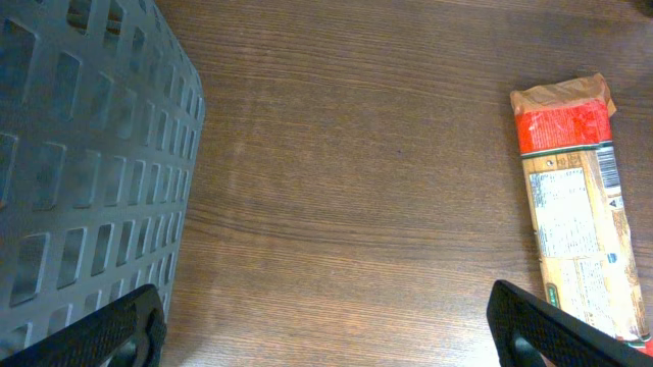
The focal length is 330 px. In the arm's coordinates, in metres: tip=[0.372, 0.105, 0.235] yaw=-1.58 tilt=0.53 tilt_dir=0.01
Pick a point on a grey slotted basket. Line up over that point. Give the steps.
Grey slotted basket: pixel (103, 96)
Spot straight below the gripper: (330, 234)
Gap right in the image ≈ -0.122 m
Gap up in the image ≈ 0.086 m
Image right, in the arm's axes = (cos(yaw), sin(yaw)) = (cos(-1.58), sin(-1.58)) = (-0.009, -1.000)
Image up, in the arm's axes = (-sin(yaw), cos(yaw)) = (1.000, -0.009)
Move = gap right * image right + gap up * image up = -0.122 * (-0.009, -1.000) + 0.086 * (1.000, -0.009) = (0.087, 0.121) m
Goal = tip + move = (0.372, 0.105) + (0.087, 0.121) = (0.459, 0.226) m
Distance to move = sqrt(0.087^2 + 0.121^2) = 0.149 m
Lined up before the move (within 0.02 m)? 0.149 >= 0.02, so no
